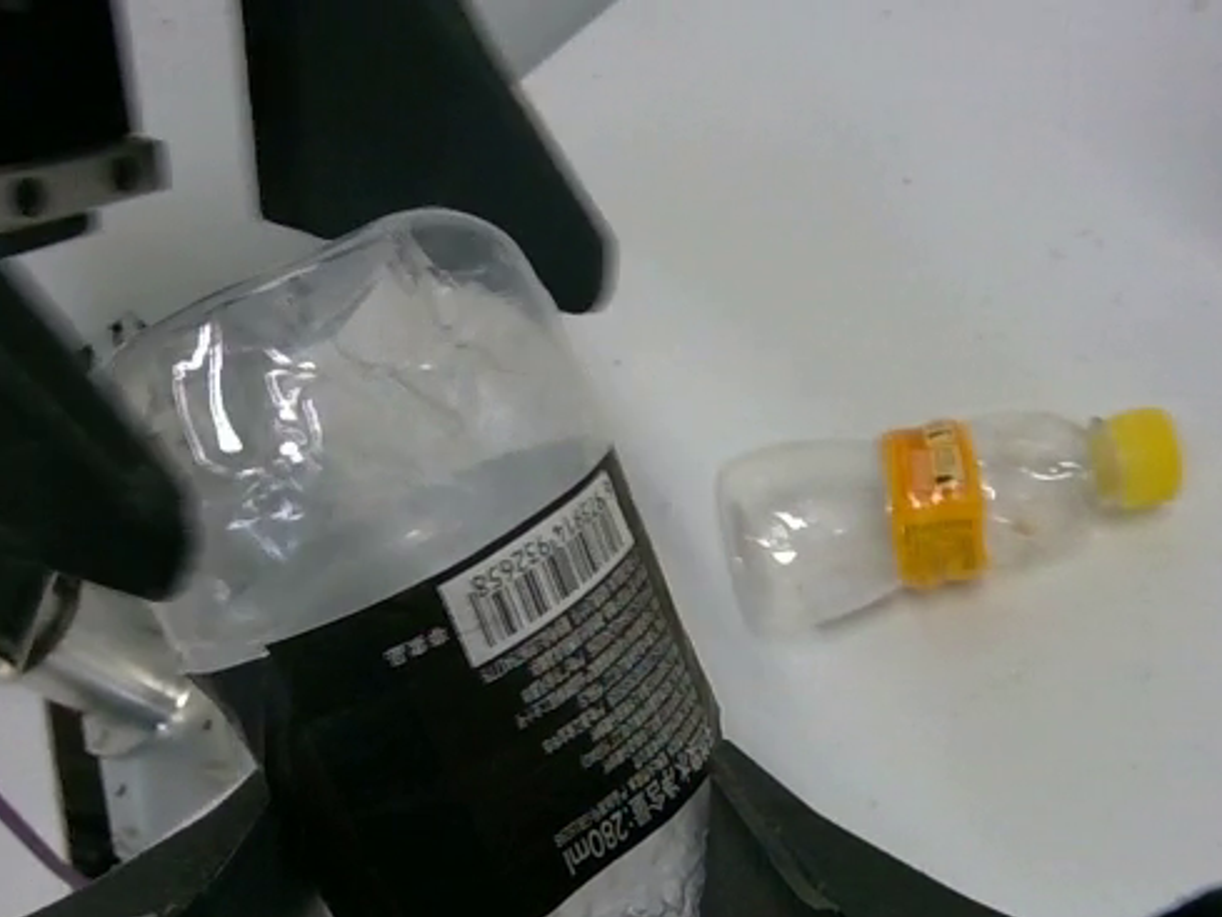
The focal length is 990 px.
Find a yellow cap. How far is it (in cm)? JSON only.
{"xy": [1138, 456], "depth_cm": 31.1}
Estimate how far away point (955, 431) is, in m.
0.324
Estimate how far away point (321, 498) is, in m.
0.102
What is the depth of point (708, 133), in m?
0.523
